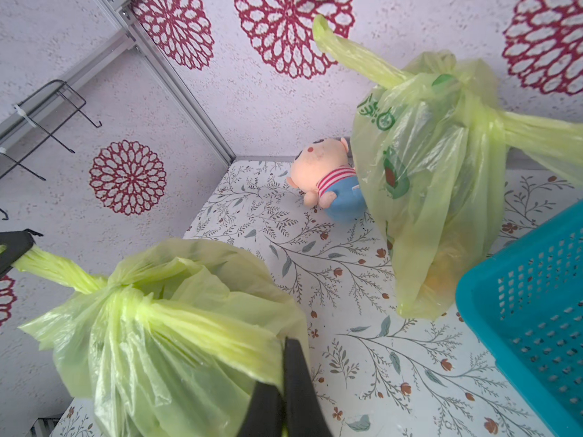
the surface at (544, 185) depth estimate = 35.7 centimetres
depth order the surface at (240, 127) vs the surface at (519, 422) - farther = the surface at (240, 127)
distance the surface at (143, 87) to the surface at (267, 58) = 33.4 centimetres
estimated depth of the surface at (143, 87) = 58.7 centimetres
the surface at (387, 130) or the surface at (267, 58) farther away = the surface at (267, 58)
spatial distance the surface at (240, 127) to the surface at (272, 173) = 16.1 centimetres
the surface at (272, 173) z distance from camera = 64.3 centimetres
